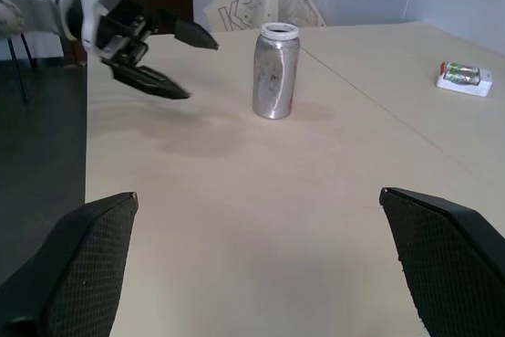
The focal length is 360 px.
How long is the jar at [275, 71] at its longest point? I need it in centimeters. I'd put the jar at [275, 71] at 11.1 cm.
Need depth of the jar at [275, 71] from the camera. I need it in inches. Close to 16.2 in.
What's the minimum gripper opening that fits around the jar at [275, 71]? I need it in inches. Around 2.0 in across.
